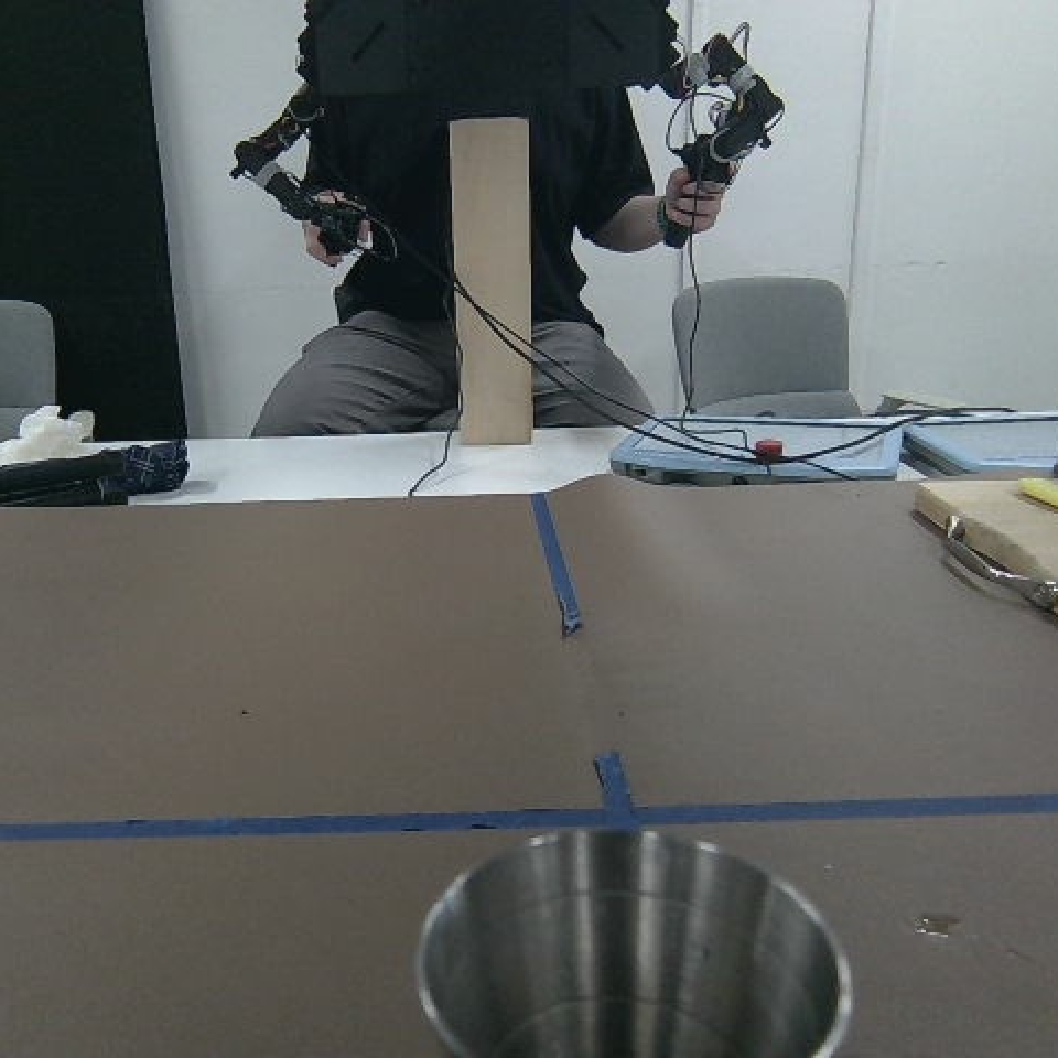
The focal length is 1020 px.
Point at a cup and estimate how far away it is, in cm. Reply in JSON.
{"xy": [589, 942], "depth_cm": 14.2}
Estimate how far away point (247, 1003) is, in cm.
27.1
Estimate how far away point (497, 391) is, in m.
1.302
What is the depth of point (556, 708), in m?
0.421
